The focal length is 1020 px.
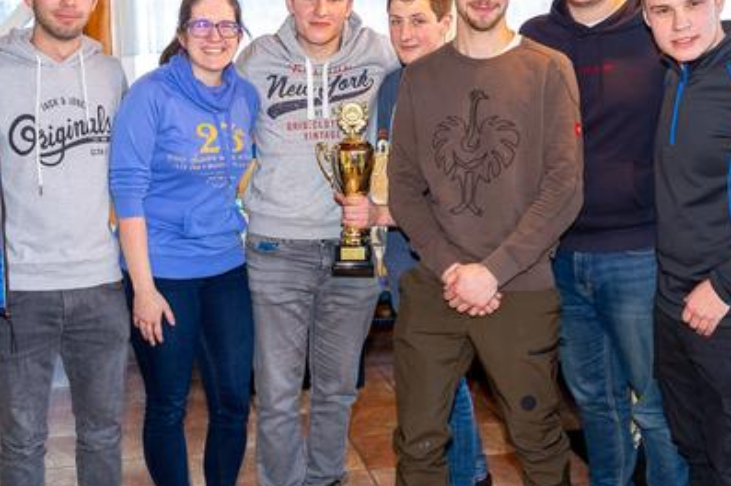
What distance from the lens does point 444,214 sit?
2344 mm

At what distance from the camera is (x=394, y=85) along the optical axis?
8.83 feet

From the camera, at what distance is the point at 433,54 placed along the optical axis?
2.35m

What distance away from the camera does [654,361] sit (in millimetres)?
2387

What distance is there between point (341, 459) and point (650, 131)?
1.26 meters

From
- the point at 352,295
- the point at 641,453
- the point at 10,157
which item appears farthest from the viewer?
the point at 641,453

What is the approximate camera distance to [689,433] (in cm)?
230

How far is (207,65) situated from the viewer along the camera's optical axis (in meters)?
2.38

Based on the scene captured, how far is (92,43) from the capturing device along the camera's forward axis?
7.85 feet

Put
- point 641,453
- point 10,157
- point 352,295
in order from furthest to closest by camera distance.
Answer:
point 641,453, point 352,295, point 10,157

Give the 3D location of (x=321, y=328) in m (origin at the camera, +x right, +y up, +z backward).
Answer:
(-0.12, -0.23, -2.71)

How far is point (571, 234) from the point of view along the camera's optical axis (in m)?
2.49

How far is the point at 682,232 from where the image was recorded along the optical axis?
2.19m

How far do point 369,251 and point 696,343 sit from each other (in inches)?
32.0

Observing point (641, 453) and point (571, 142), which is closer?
point (571, 142)

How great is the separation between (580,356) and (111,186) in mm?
1234

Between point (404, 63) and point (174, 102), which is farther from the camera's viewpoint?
point (404, 63)

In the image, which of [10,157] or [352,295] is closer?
[10,157]

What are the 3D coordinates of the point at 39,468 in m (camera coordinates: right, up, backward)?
(-0.77, -0.54, -2.38)

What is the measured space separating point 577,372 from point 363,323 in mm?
561

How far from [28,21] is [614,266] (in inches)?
166

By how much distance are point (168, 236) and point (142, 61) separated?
11.2 feet

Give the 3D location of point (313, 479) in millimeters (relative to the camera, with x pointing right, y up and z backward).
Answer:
(-150, -686, -2947)
